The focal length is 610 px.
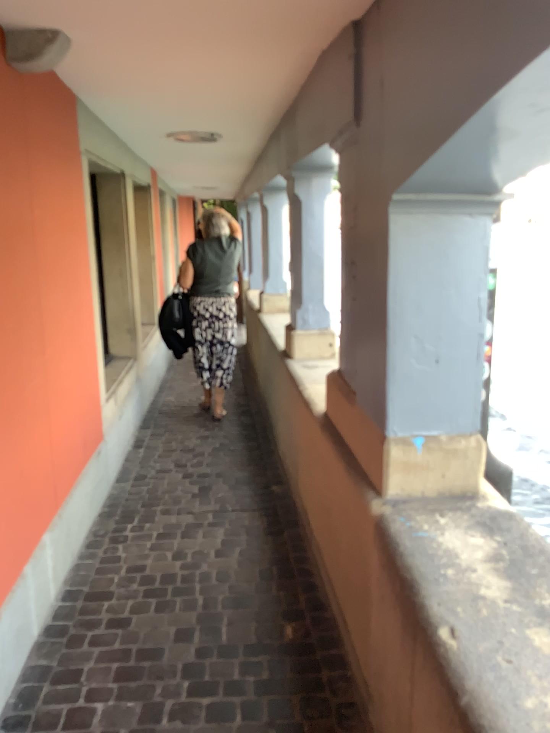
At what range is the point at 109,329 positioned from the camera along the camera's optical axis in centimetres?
445

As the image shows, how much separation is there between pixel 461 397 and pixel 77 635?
5.26ft

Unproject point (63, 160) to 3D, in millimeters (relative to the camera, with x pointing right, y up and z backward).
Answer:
(-936, 880, -2691)

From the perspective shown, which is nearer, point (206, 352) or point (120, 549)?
point (120, 549)

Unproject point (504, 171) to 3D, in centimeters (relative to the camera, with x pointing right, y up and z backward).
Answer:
(52, 42, -137)

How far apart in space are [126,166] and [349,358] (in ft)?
9.99

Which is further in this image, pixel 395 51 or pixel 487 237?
pixel 487 237

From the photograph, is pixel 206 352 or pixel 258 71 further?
pixel 206 352

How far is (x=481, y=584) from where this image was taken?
1364 mm

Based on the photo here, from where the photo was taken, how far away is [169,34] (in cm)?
213

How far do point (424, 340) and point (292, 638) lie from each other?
4.03ft

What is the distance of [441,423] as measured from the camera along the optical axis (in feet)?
5.80

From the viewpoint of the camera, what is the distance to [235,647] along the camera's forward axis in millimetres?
2145

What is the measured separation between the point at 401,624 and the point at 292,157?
8.67 ft

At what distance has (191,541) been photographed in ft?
9.43

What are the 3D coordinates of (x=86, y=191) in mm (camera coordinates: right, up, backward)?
(-996, 883, -3213)

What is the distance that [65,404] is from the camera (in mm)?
2670

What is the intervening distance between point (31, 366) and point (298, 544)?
1.44 meters

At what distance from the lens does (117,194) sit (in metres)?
4.51

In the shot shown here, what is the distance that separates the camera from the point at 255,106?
3.23 m

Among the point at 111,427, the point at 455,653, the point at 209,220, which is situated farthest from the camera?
the point at 209,220

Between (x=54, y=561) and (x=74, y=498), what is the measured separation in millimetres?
333

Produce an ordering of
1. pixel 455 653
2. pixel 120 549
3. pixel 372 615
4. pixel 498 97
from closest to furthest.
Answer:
1. pixel 498 97
2. pixel 455 653
3. pixel 372 615
4. pixel 120 549
